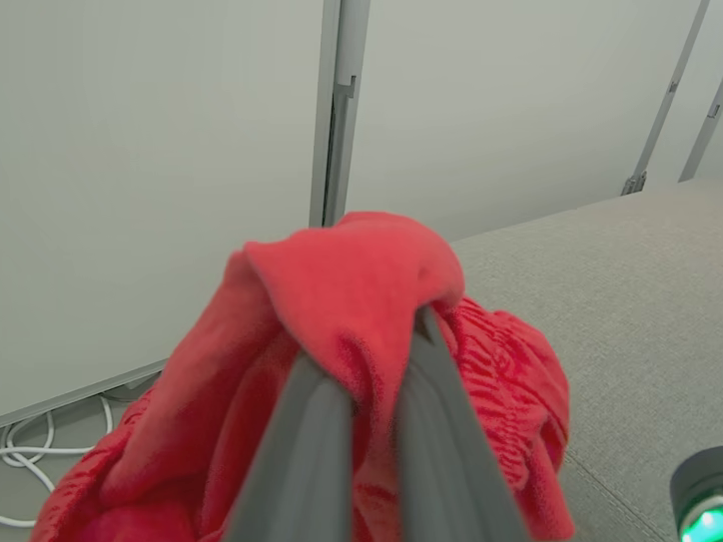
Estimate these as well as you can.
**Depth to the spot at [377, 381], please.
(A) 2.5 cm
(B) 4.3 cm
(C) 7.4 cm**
(C) 7.4 cm

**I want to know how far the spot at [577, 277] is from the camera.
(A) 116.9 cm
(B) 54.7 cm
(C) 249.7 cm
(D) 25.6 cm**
(B) 54.7 cm

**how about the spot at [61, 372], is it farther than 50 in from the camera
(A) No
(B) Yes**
(A) No

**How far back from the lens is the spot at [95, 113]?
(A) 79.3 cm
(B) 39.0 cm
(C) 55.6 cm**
(C) 55.6 cm

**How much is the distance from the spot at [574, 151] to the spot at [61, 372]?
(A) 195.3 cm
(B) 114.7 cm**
(B) 114.7 cm

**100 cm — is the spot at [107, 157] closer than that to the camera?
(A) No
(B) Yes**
(B) Yes

